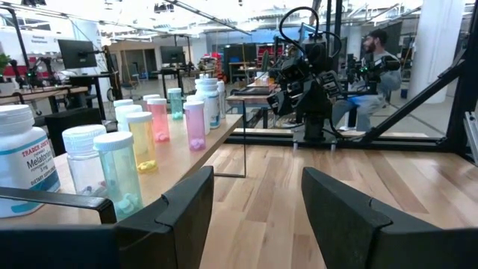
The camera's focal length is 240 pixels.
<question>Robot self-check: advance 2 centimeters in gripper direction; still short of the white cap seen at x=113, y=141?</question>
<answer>Yes.</answer>
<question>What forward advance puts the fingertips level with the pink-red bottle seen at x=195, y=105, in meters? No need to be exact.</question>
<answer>It's 0.20 meters.</answer>
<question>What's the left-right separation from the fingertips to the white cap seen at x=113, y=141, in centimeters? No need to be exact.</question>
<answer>10 centimeters left, approximately.</answer>
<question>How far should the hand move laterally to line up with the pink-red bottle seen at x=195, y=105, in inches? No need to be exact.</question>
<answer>3 inches left.</answer>
